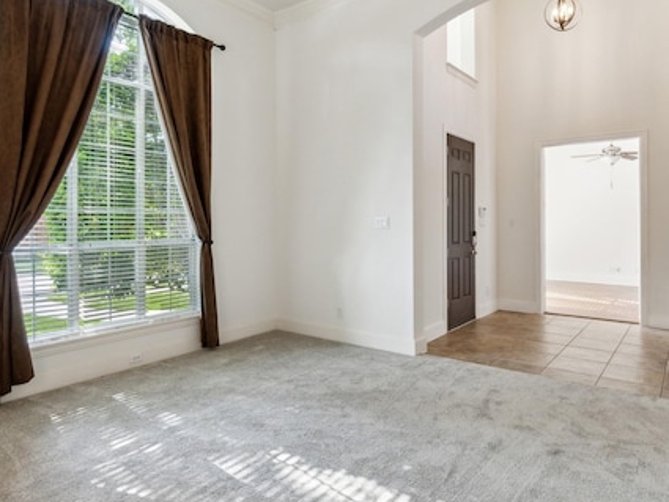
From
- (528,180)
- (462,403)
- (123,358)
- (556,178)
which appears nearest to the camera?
(462,403)

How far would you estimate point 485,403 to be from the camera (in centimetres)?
313

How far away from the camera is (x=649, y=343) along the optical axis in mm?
4616

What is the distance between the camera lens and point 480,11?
19.3 feet

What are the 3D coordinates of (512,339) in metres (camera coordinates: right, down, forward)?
(1.92, 0.94, 4.90)

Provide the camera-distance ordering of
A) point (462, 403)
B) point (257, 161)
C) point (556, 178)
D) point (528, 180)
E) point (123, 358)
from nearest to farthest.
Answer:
1. point (462, 403)
2. point (123, 358)
3. point (257, 161)
4. point (528, 180)
5. point (556, 178)

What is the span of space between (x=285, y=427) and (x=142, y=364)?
1.82 meters

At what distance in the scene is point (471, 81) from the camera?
18.6 feet

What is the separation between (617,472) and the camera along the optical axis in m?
2.25

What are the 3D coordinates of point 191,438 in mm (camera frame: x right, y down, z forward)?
(-810, 1061, 2730)

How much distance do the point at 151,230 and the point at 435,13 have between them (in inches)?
125

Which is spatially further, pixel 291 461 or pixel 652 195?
pixel 652 195

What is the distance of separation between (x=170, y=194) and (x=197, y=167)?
349 millimetres

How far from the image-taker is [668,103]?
5060mm

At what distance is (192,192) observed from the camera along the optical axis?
425cm

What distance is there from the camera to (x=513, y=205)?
251 inches

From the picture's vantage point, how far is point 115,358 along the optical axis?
12.8 ft

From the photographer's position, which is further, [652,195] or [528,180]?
[528,180]

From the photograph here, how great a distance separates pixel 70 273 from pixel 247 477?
2.25 m

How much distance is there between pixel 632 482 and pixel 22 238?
387 cm

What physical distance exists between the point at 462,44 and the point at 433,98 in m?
1.35

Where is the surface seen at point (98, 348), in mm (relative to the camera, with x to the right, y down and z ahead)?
(-1872, 765, 3792)

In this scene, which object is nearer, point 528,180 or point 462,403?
point 462,403
